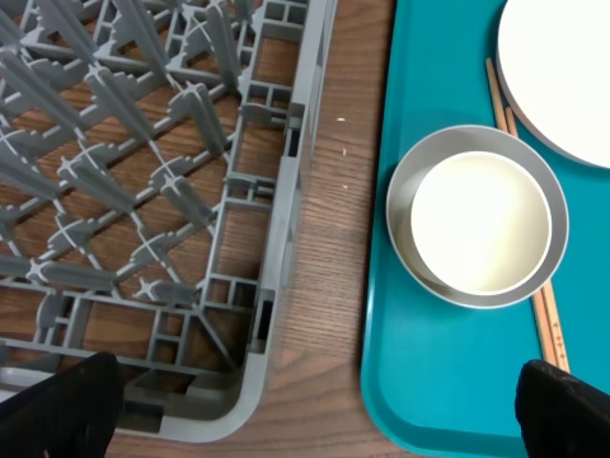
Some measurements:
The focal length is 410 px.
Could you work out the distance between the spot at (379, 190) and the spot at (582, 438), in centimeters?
Roughly 24.2cm.
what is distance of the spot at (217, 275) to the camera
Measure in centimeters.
Depth: 27.5cm.
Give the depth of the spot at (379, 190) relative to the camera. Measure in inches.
I'd estimate 12.0in.
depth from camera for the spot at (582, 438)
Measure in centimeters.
Estimated at 7.1cm.
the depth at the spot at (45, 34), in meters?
About 0.302m from the camera.
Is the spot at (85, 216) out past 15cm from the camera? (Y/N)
Y
